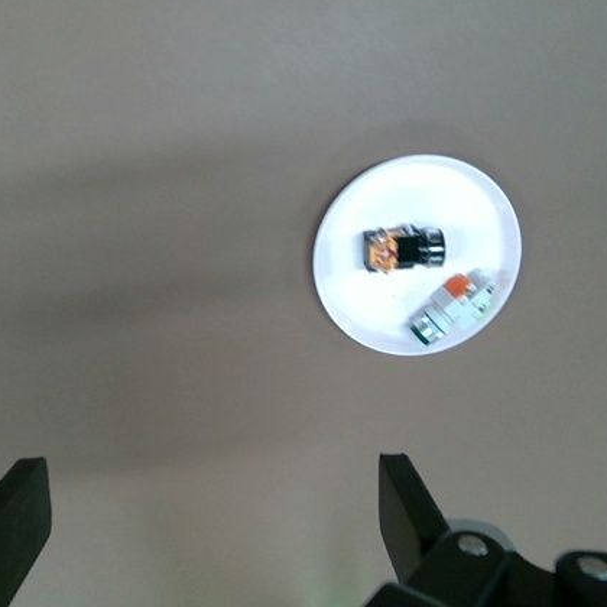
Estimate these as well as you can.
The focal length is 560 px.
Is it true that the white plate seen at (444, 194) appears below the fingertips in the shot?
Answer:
no
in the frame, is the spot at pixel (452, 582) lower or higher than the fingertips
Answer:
lower
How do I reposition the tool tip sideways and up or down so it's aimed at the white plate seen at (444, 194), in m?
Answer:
0.186m right, then 0.081m up
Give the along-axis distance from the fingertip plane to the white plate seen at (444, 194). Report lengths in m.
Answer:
approximately 0.340m
